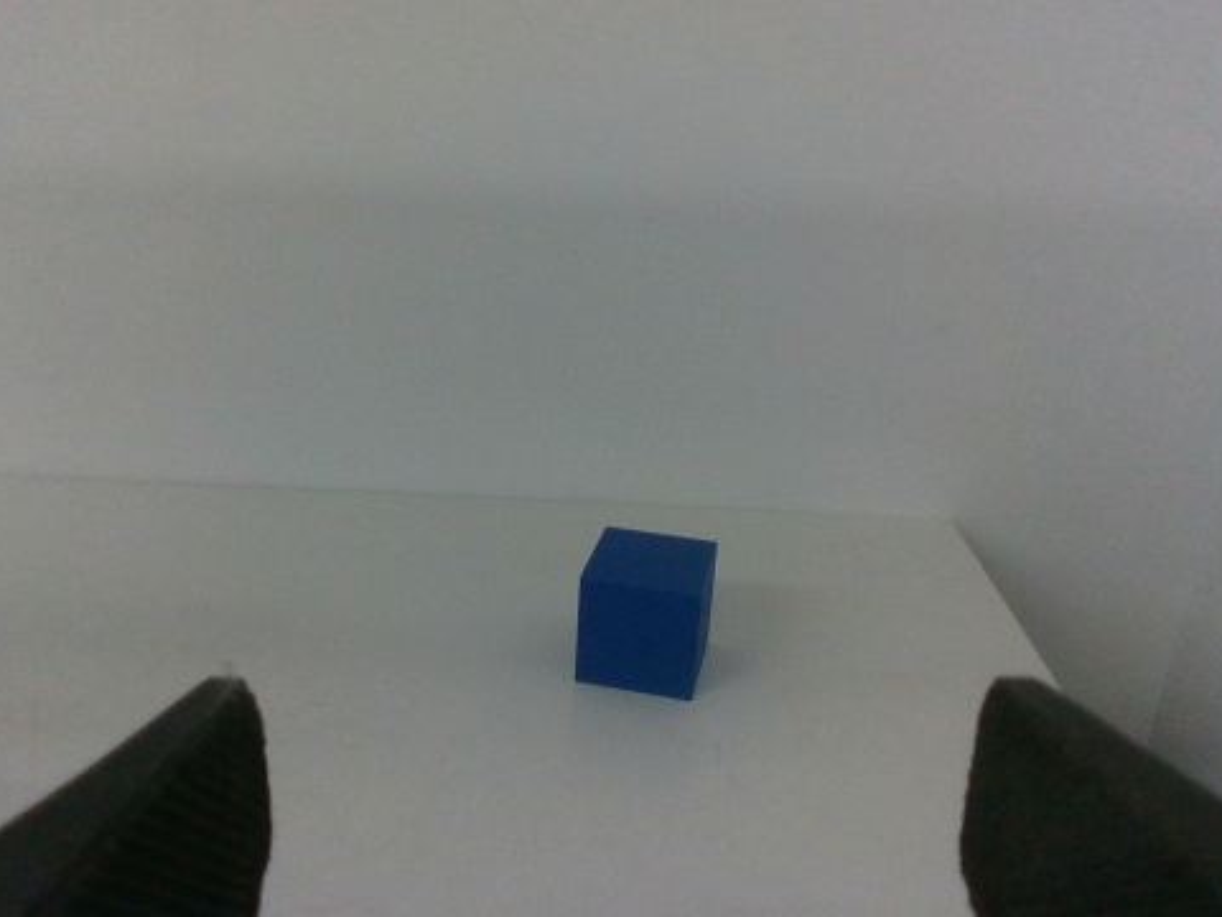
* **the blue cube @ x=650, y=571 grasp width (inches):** 2.0
